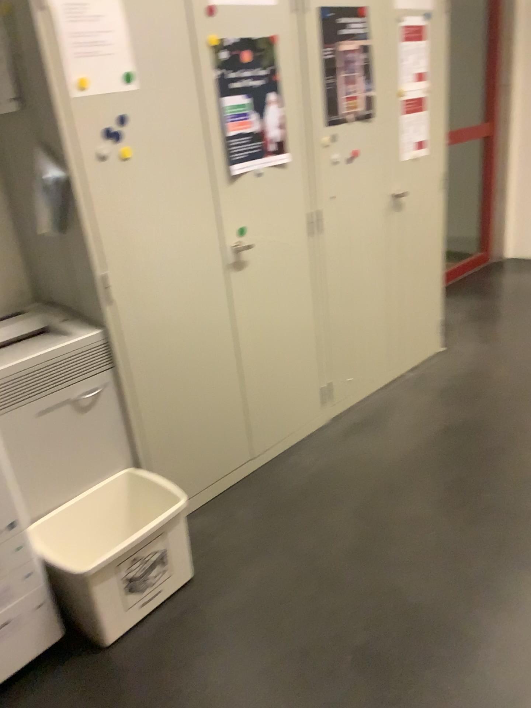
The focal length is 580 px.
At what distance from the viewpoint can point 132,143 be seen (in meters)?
1.77

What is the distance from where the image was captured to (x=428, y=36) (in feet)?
9.00

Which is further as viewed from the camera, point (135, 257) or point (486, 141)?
point (486, 141)

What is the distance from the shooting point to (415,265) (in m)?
3.06

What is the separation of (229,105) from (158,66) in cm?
30

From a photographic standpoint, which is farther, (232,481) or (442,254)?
(442,254)

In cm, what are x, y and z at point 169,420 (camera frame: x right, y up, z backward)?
(-34, -27, -210)

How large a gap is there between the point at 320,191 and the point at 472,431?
1.23 meters

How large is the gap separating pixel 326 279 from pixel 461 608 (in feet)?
4.61

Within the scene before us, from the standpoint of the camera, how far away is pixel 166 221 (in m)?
1.91

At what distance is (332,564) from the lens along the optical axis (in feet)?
6.29

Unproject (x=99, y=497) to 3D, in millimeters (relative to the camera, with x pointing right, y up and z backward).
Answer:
(-550, -506, -1952)

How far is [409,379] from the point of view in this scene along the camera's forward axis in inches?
122

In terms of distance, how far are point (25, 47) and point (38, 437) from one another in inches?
43.3

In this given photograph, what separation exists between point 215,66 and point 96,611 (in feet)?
5.63

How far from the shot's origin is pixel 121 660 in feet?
5.46

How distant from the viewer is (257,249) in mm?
2230

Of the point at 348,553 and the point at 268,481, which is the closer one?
the point at 348,553

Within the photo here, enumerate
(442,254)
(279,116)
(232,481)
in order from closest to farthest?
(279,116) → (232,481) → (442,254)

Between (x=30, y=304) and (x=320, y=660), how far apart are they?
59.4 inches

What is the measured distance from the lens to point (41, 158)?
5.59ft

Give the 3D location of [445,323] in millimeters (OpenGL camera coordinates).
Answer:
(1138, 143, -3676)

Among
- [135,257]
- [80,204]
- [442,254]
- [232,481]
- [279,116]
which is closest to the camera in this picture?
[80,204]
